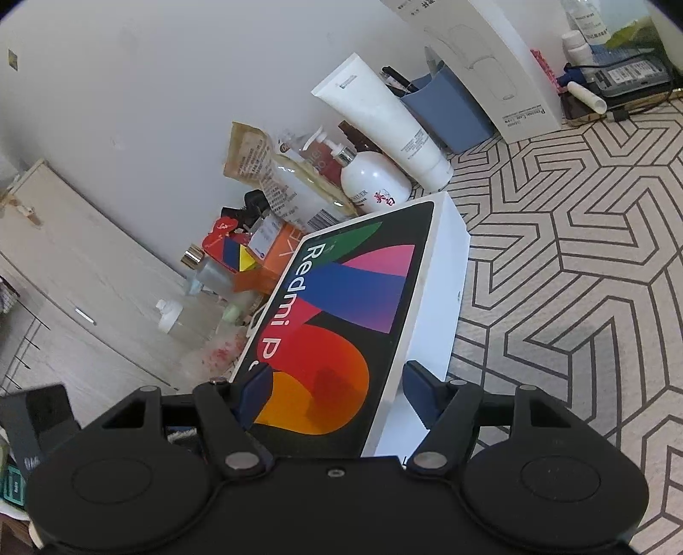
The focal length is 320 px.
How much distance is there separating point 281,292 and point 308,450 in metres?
0.148

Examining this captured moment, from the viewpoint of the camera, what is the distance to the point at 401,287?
183 mm

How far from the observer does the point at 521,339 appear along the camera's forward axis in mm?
169

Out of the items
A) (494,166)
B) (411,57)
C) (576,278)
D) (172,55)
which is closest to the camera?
(576,278)

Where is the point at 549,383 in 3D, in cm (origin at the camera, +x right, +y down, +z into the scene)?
(11.3, 4.7, 13.8)

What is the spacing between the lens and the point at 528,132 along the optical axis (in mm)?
255

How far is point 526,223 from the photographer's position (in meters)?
0.214

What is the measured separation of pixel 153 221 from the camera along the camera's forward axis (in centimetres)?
91.1

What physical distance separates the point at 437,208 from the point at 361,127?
0.176m

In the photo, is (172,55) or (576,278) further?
(172,55)

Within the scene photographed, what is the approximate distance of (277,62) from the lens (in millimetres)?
397

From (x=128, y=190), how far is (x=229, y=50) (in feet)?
2.105

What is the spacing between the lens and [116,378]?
0.876 metres

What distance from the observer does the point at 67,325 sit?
80.5cm

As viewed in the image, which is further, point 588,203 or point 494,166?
point 494,166

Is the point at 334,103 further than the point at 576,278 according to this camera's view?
Yes

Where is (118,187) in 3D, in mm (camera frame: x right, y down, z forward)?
(-716, -354, 807)

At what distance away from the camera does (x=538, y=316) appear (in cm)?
16.7

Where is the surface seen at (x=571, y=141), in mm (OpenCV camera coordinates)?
(216, -143, 208)

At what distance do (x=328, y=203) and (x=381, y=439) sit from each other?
0.315m

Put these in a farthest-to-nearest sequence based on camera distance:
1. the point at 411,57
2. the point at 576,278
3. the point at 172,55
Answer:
the point at 172,55 → the point at 411,57 → the point at 576,278

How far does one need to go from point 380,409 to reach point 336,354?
50 millimetres

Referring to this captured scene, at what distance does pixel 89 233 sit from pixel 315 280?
3.804ft
